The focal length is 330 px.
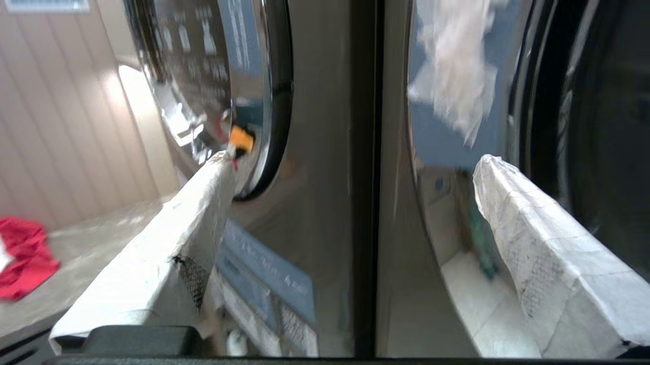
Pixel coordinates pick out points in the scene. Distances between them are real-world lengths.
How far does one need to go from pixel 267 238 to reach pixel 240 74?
23.4 centimetres

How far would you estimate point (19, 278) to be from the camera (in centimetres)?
104.4

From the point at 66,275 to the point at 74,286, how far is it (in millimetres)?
75

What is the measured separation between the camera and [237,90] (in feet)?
1.296

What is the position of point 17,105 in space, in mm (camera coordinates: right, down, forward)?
(-1080, -284, 1157)

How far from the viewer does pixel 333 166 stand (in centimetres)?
36.2

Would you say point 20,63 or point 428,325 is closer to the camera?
point 428,325

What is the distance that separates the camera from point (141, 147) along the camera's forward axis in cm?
141.9

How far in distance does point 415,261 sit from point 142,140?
1.442m

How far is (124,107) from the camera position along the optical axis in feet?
4.405

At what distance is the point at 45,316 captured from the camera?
944mm

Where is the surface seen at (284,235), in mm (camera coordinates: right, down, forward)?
(-56, 68, 453)

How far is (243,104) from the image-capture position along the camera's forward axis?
39.8cm

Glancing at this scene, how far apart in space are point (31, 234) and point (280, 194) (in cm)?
131.3

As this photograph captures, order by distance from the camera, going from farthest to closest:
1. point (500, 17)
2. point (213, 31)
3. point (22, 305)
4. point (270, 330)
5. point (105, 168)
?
point (105, 168), point (22, 305), point (270, 330), point (213, 31), point (500, 17)

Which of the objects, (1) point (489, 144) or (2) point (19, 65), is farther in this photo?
(2) point (19, 65)

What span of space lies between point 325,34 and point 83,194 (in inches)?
56.86

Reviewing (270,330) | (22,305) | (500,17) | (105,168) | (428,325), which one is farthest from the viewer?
(105,168)

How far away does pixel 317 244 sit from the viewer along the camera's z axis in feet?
1.378

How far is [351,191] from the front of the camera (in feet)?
1.220

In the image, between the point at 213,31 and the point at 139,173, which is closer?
the point at 213,31

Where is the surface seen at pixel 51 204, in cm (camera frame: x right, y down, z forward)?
(-107.5, 7.1, 129.0)

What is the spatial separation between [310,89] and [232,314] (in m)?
0.637
